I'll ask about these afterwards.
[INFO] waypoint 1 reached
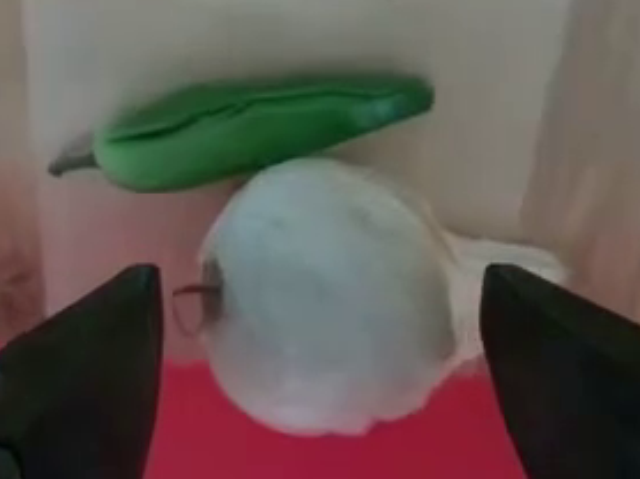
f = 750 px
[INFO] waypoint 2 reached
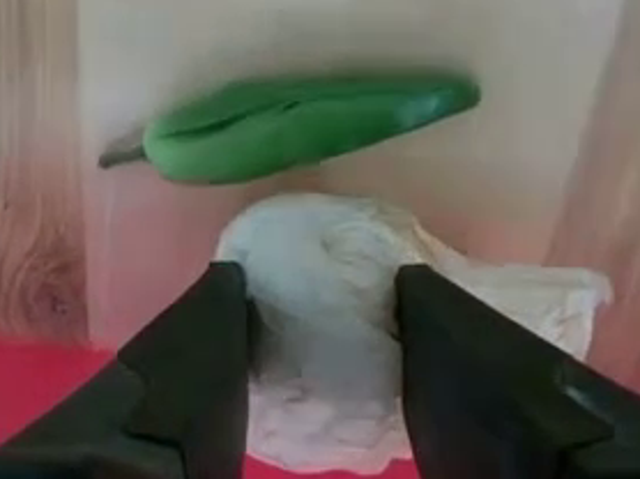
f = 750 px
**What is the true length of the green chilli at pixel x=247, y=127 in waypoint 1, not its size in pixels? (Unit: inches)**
2.5 inches

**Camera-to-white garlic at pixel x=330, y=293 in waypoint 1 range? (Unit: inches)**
4.2 inches

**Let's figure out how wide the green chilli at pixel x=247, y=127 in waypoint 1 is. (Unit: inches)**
0.6 inches

